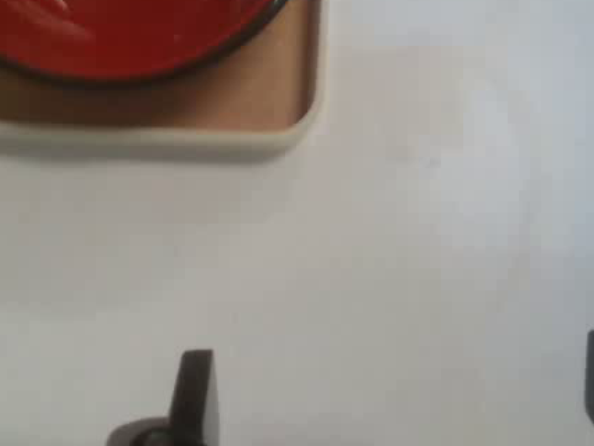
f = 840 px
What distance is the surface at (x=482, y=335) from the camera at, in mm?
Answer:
341 millimeters
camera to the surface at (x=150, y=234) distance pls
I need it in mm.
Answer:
337 millimeters
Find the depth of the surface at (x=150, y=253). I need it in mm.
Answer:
337 millimeters
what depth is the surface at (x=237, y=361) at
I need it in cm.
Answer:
33.4 centimeters
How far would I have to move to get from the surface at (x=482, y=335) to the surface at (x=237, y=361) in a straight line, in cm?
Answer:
9.8 centimeters
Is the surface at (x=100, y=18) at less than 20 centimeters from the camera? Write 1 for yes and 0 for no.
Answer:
0
